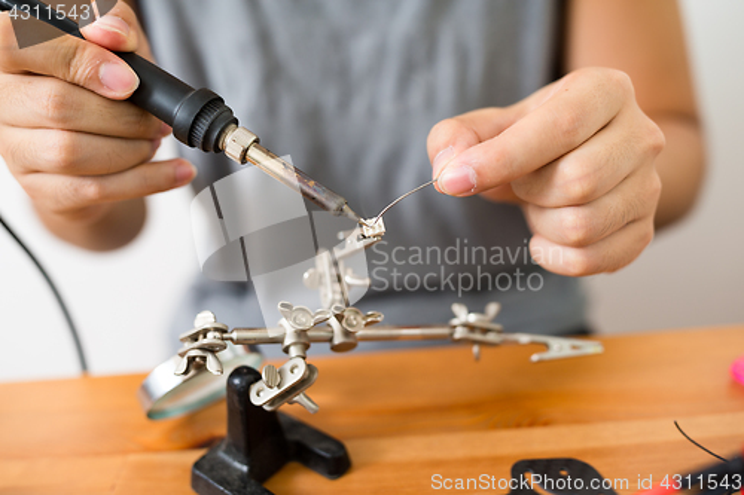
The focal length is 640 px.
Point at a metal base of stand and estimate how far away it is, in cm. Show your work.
Location: (262, 446)
Opposite edges: (194, 464), (340, 442)
Size in the image = √((340 - 194)² + (464 - 442)²) = 148 px
Actual size ≈ 6.2 cm
Distance = focal length · actual size / size in the image = 640 · 6.2 / 148 = 26.8 cm
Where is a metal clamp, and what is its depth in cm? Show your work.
Location: (284, 385)
Opposite edges: (250, 396), (317, 376)
Size in the image = √((317 - 250)² + (396 - 376)²) = 70 px
Actual size ≈ 2.5 cm
Distance = focal length · actual size / size in the image = 640 · 2.5 / 70 = 22.9 cm
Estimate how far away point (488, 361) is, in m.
0.36
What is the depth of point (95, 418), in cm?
32.3
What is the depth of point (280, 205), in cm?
26.7
